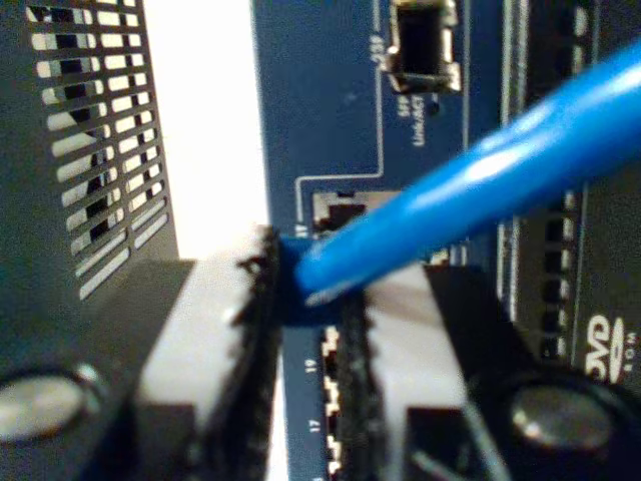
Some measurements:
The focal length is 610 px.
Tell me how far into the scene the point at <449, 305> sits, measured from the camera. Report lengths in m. Around 0.082 metres.
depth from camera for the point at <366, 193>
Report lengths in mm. 121 millimetres or so.
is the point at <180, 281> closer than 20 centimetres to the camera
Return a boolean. True
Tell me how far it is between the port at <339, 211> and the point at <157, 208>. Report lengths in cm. I get 42.0 centimetres.
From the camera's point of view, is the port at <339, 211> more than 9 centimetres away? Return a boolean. True
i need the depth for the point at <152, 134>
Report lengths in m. About 0.522 metres.
